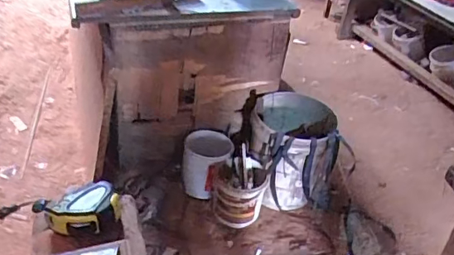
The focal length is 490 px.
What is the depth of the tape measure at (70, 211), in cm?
61.6
